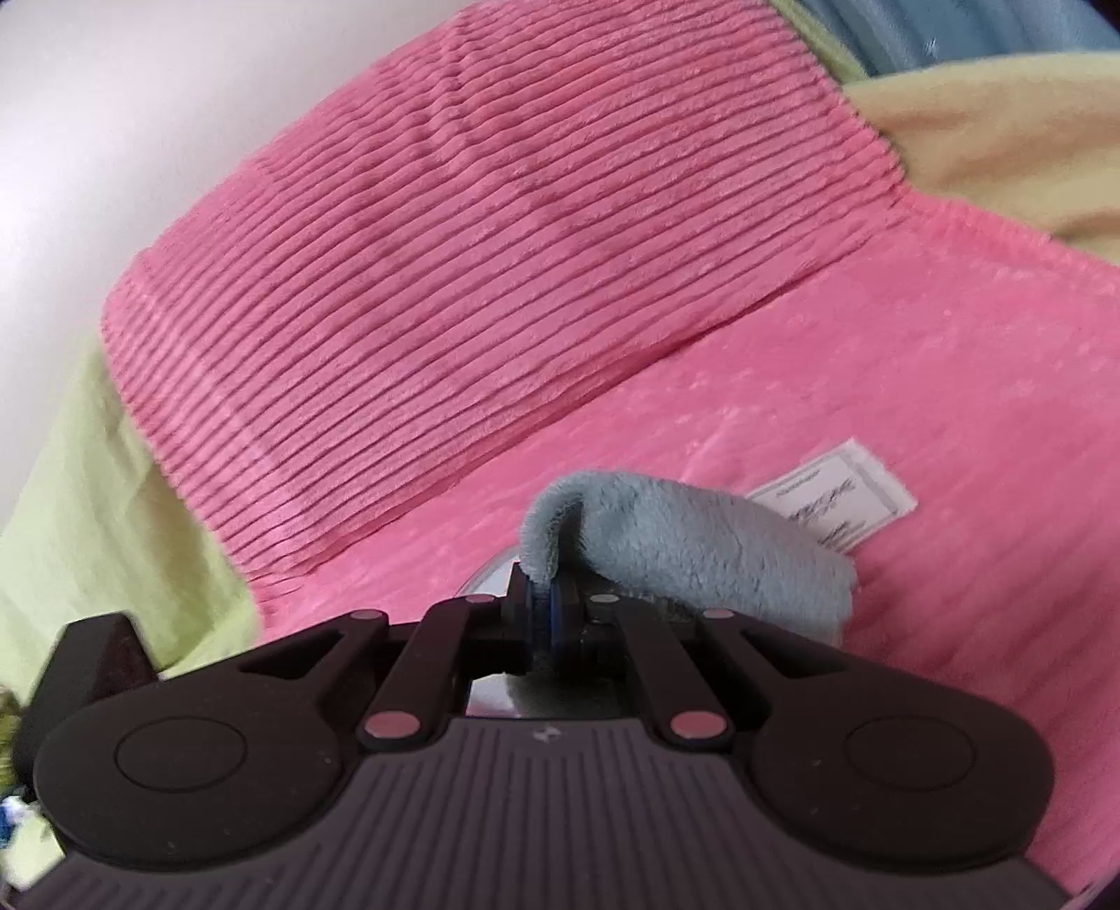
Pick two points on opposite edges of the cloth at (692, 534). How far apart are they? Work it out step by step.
Actual size ~ 3.0 cm
Opposite edges: (678, 604), (702, 488)
Apparent size = sqrt((702 - 678)**2 + (604 - 488)**2) = 118 px
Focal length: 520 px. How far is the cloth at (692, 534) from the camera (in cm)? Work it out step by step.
Distance from the camera = focal length * actual size / apparent size = 520 * 3.0 / 118 = 13.2 cm
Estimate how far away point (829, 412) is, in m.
0.273
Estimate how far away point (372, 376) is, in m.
0.453
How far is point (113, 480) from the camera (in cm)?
50.1
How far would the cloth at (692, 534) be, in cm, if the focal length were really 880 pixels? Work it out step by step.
Distance from the camera = focal length * actual size / apparent size = 880 * 3.0 / 118 = 22.4 cm
